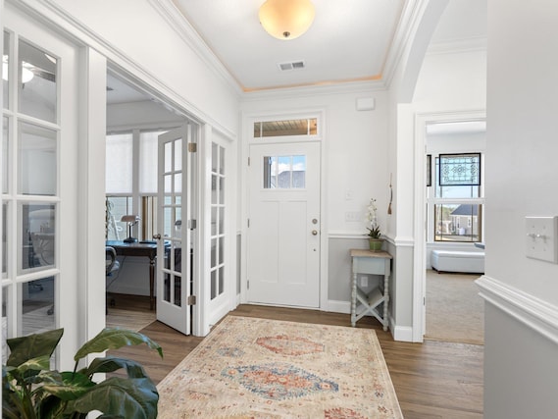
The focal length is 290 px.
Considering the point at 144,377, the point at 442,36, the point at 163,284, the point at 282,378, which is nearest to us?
the point at 144,377

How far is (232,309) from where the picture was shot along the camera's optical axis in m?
3.54

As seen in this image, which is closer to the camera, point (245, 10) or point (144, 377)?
point (144, 377)

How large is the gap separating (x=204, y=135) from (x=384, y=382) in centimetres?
253

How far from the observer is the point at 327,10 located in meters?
2.18

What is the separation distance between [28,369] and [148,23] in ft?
6.56

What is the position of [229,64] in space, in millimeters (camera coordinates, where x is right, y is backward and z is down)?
(-508, -3014, -1491)

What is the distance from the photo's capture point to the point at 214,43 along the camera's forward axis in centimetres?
264

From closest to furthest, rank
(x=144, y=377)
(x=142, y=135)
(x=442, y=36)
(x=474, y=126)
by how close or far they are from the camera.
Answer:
1. (x=144, y=377)
2. (x=442, y=36)
3. (x=142, y=135)
4. (x=474, y=126)

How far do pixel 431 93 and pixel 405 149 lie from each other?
0.55 m

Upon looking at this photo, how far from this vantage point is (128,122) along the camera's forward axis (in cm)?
411

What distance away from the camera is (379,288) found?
3.43m

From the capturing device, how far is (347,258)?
347 cm

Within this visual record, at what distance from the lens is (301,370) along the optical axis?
86.7 inches

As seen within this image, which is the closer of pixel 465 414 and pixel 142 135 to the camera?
pixel 465 414

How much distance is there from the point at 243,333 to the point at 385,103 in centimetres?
294

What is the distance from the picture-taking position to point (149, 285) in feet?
12.9

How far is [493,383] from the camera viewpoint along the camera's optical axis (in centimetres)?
102

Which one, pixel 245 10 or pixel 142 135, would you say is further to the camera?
pixel 142 135

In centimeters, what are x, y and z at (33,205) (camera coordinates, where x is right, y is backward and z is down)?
(-110, -130, -2)

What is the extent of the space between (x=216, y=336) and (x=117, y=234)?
245 cm

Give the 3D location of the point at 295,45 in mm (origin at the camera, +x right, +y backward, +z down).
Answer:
(148, -2665, -1483)

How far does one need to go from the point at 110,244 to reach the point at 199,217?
171 centimetres
